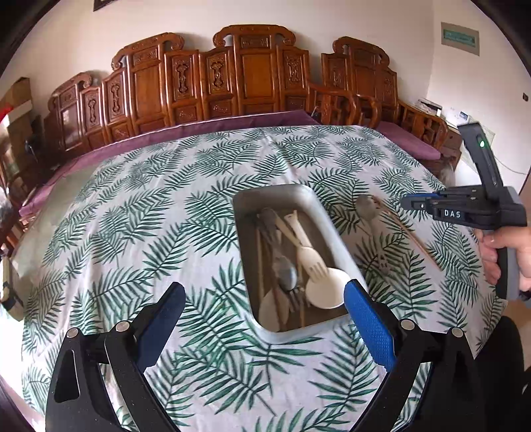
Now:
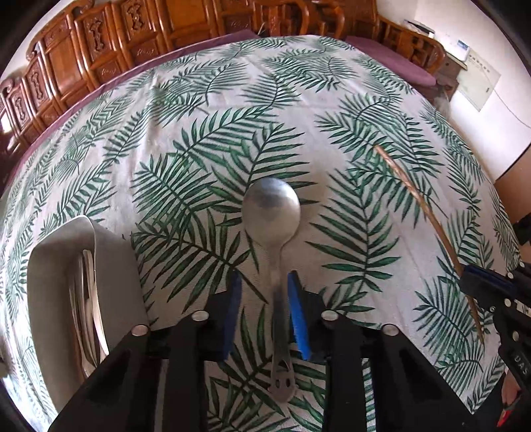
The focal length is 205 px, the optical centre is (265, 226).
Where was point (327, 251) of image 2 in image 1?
[386, 223]
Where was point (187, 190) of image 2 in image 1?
[326, 197]
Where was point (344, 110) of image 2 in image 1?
[384, 176]
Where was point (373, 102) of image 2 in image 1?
[397, 172]
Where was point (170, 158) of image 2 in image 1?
[310, 183]
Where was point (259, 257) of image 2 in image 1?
[363, 222]
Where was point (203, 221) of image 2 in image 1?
[338, 208]
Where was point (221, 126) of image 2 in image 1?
[331, 175]
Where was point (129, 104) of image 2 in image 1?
[257, 147]
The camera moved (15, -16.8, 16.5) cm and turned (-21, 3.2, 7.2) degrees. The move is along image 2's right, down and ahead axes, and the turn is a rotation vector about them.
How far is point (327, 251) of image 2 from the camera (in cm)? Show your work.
In image 1: (386, 223)
Lens distortion: too large to triangulate
Depth by eye ≈ 14.6 cm
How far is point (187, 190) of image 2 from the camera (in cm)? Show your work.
In image 1: (326, 197)
Lens distortion: too large to triangulate
Depth by eye ≈ 17.0 cm
